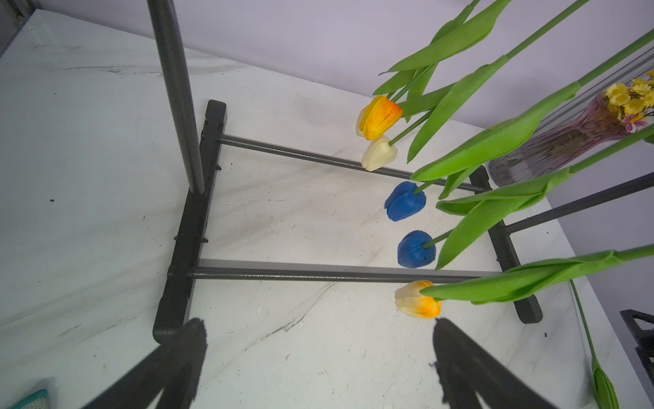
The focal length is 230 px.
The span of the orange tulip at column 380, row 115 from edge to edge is 3.3 cm.
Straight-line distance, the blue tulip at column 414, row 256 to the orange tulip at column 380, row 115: 14.5 cm.
